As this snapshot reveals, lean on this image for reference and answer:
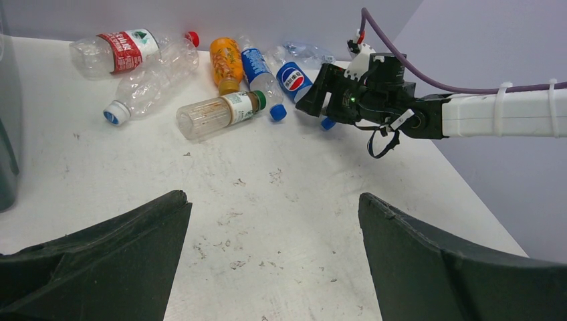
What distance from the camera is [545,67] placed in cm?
61.6

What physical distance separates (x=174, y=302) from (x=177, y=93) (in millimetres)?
362

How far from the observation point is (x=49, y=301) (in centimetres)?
6.2

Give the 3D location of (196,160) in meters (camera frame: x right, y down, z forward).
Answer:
(-0.137, -0.006, 0.466)

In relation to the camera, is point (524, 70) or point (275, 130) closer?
point (275, 130)

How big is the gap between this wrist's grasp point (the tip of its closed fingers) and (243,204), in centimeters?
30.9

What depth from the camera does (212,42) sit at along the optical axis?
581mm

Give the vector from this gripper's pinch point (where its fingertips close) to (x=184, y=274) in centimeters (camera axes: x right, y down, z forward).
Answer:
(-11.6, 12.0, 20.8)

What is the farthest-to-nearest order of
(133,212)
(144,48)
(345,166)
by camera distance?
(345,166) > (144,48) > (133,212)

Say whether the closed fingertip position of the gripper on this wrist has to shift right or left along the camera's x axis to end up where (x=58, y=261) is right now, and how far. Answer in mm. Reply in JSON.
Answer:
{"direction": "left", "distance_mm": 45}

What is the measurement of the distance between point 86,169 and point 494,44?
0.882 meters

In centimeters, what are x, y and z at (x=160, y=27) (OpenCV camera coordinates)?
(-23.9, -26.9, 56.4)

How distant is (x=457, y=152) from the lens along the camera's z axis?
78.9 centimetres

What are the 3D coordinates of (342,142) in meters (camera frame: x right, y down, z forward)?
(0.133, -0.048, 0.636)

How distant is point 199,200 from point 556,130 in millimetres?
454

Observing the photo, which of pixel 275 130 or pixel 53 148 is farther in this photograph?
pixel 275 130

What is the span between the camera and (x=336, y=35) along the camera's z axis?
0.783 meters

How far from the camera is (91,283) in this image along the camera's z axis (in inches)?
2.95

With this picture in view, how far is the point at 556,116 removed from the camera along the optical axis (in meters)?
0.321

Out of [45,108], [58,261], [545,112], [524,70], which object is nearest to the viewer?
[58,261]

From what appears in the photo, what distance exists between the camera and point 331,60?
2.584 feet

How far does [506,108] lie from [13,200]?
597 millimetres

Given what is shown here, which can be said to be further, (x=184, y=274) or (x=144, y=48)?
(x=144, y=48)

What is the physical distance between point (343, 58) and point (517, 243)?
0.666 meters

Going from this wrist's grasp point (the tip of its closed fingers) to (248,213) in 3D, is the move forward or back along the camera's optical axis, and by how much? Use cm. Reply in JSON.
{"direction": "forward", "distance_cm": 29.3}

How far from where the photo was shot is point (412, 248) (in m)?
0.085

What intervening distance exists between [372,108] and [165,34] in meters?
0.428
